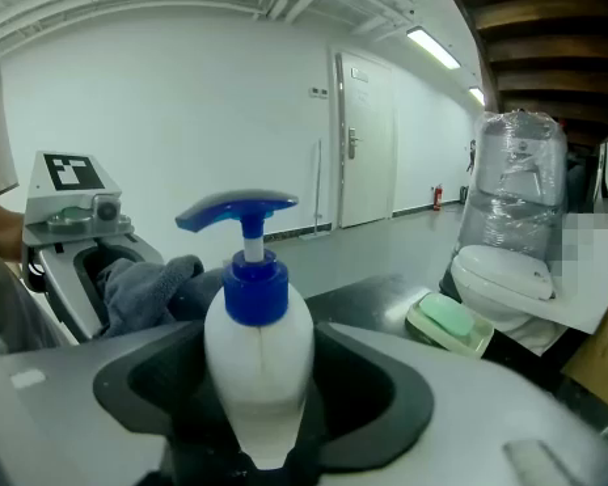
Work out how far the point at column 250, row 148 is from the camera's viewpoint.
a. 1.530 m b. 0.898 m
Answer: a. 1.530 m
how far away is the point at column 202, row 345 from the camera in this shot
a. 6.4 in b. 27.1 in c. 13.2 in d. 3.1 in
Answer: d. 3.1 in
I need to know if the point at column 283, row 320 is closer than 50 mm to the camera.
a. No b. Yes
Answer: a. No
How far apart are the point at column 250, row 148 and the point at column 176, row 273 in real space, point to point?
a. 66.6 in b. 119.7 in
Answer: a. 66.6 in
